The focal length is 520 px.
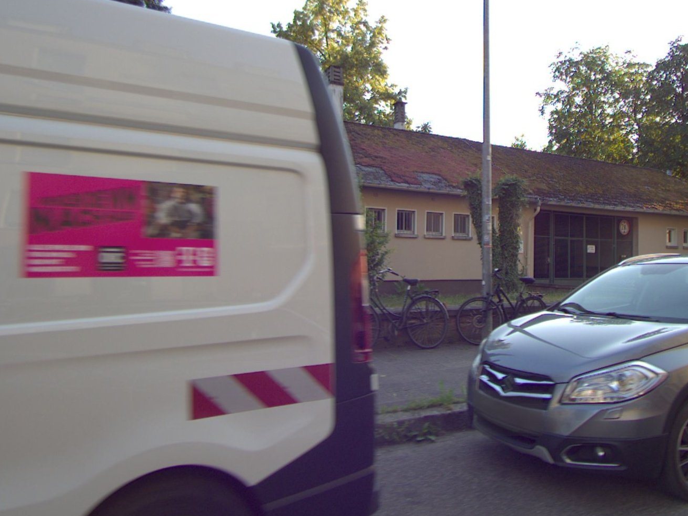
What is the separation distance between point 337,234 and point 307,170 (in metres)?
0.29

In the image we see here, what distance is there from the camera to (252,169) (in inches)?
85.1

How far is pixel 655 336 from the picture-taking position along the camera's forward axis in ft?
10.3

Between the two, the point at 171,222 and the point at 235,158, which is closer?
the point at 171,222

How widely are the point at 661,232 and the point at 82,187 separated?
2455 cm

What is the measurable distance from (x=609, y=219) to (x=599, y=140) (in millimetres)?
17677

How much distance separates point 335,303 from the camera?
2278 millimetres

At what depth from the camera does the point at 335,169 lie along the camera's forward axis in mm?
2200

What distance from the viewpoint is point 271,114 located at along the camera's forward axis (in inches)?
87.4

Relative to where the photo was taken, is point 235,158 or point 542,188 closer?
point 235,158

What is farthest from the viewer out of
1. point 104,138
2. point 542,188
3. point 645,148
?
point 645,148

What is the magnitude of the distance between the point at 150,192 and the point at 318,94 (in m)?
0.78

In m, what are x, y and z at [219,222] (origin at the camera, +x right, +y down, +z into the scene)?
(-0.48, -0.13, 2.09)

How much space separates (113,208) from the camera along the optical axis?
1.91 metres

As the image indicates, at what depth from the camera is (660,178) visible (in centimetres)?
2564

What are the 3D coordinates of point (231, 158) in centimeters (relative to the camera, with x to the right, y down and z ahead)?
(-44, -38, 213)

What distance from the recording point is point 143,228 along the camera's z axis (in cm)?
199

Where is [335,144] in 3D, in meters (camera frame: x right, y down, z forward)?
(-0.03, -0.48, 2.26)

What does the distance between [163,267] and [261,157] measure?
1.88ft

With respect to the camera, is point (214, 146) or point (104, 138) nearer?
point (104, 138)

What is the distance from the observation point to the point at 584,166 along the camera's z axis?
78.6ft

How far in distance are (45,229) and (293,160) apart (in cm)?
91

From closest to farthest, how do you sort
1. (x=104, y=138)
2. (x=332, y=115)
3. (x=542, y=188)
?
1. (x=104, y=138)
2. (x=332, y=115)
3. (x=542, y=188)
